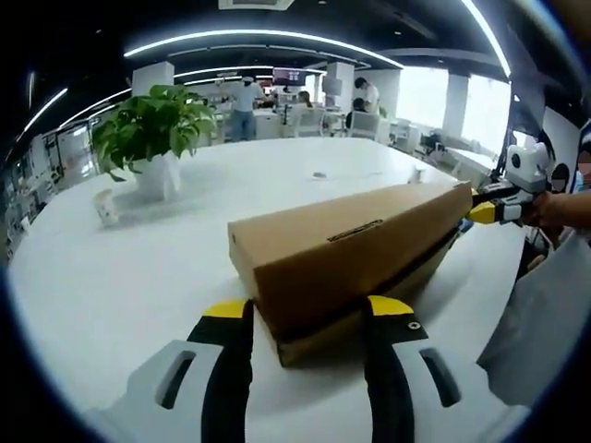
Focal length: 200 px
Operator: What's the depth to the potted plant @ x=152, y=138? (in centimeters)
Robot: 32.3 cm
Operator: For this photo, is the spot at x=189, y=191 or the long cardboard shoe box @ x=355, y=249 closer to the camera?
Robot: the long cardboard shoe box @ x=355, y=249
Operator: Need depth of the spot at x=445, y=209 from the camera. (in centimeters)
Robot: 15.5 cm
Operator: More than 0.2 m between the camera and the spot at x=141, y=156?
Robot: yes
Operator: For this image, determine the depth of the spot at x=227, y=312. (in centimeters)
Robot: 8.9 cm
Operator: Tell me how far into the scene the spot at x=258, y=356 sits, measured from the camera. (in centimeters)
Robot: 16.7 cm
